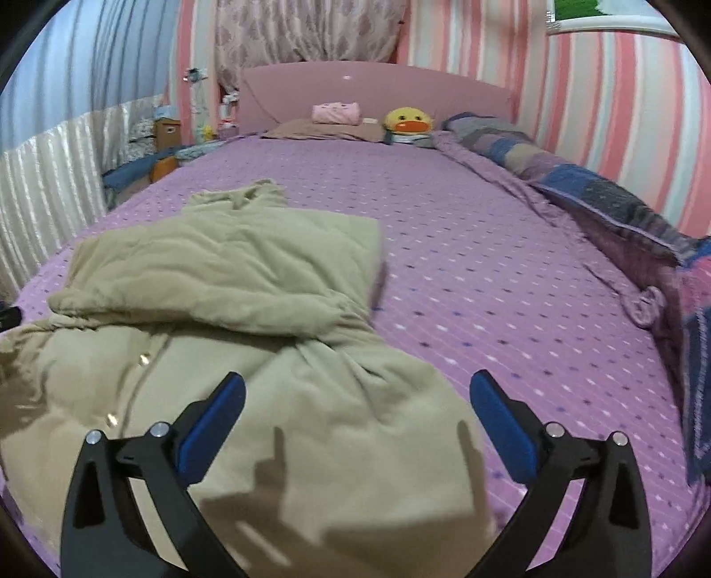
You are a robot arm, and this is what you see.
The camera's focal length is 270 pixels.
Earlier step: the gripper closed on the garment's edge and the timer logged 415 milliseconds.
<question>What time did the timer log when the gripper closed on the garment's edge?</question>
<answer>415 milliseconds</answer>
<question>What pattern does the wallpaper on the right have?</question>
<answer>It has vertical stripes in pink, cream and pale blue-green tones.</answer>
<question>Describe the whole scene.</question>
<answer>A bedroom is seen from a gripper whose two black and blue fingers reach in from the bottom edge. A beige padded garment lies on a large bed, with a bunched-up blanket along the right side and a yellow plush toy near the headboard. Curtains hang on the left and at the back, and the walls have striped wallpaper.</answer>
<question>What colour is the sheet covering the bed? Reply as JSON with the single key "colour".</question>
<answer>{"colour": "purple"}</answer>
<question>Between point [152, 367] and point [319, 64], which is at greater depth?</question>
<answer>Point [319, 64]</answer>
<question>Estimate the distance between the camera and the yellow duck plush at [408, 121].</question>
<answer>54.3 in</answer>
